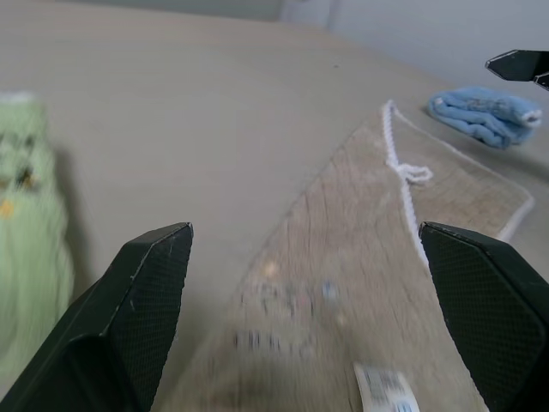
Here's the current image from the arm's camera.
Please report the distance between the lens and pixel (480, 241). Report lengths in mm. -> about 76mm
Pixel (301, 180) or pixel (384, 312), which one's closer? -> pixel (384, 312)
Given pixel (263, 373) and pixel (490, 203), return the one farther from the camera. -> pixel (490, 203)
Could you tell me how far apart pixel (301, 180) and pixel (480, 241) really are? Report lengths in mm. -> about 218mm
